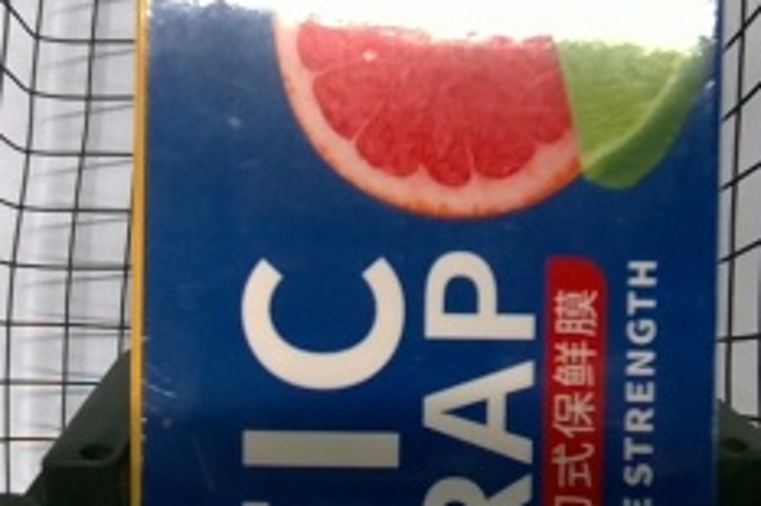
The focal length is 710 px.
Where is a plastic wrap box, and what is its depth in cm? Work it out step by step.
Position in the image: (429, 367)
Edges: (135, 332), (713, 332)
Size in the image = 713 − 135 = 578 px
Actual size ≈ 4.5 cm
Distance from the camera = focal length × actual size / size in the image = 710 × 4.5 / 578 = 5.5 cm
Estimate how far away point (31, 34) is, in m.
0.17
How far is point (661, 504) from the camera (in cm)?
5.6
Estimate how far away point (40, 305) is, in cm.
17.2
